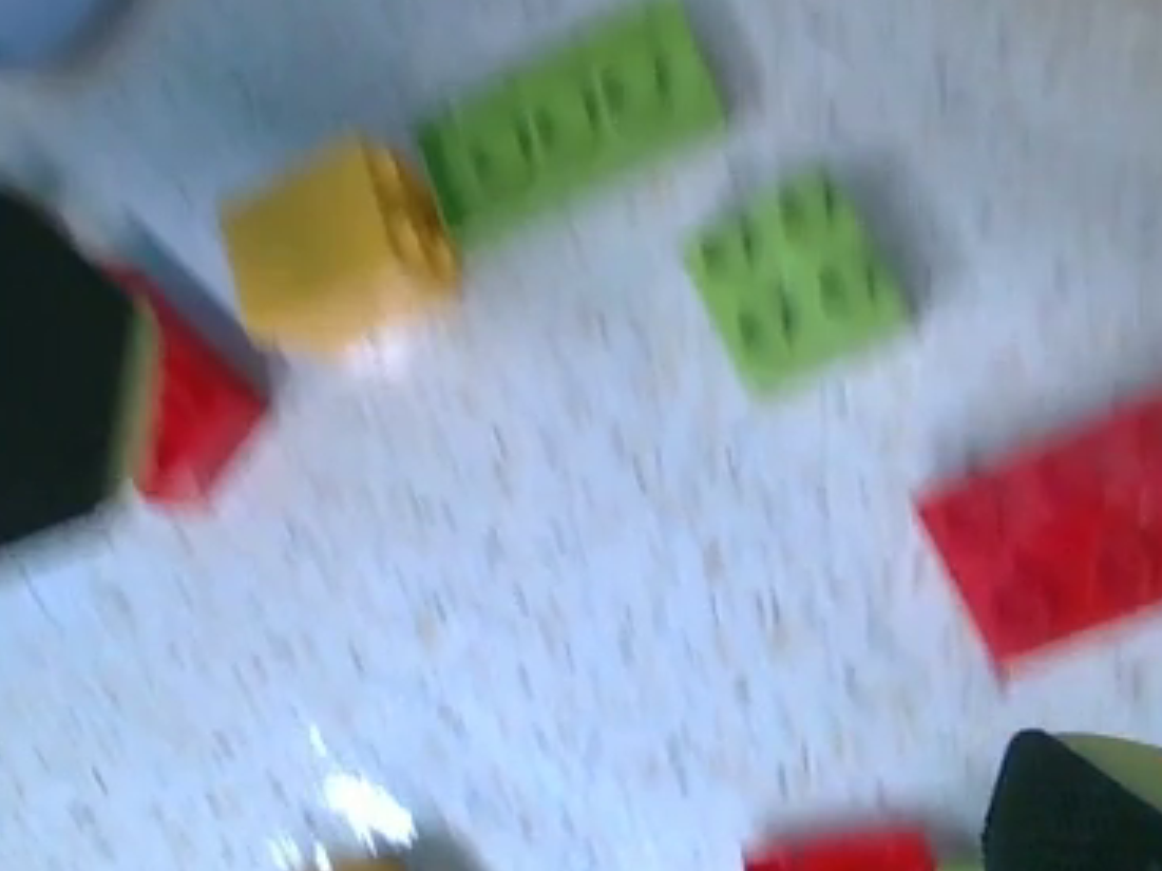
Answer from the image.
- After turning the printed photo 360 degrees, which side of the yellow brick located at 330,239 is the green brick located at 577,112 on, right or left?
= right
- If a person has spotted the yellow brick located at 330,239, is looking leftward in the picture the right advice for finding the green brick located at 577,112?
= no
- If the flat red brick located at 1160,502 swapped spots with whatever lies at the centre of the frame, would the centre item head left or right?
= right
